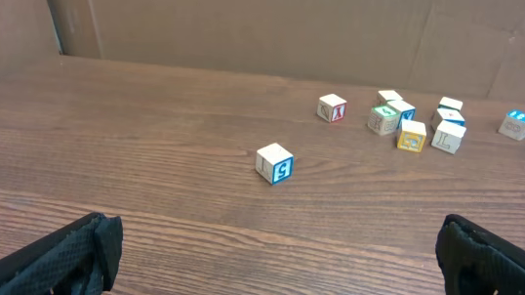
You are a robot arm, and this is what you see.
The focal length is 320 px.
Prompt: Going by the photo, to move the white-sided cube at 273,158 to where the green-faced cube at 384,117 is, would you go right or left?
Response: Right

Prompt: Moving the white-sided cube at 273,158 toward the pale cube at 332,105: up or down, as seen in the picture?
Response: Up

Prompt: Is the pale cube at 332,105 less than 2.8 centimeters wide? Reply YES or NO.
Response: NO

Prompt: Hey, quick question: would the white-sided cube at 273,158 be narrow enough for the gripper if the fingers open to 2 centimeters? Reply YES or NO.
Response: NO

